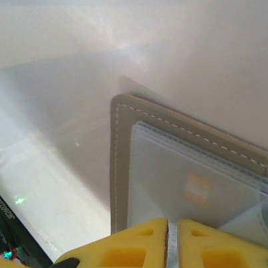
Q: Need to know: does aligning with the flat grey card holder @ x=119, y=176 require a leftward move of the jaws?
A: Yep
Q: What distance along the pointing axis separates the jaws from the flat grey card holder @ x=119, y=176, in centimetres? Just the number.
A: 3
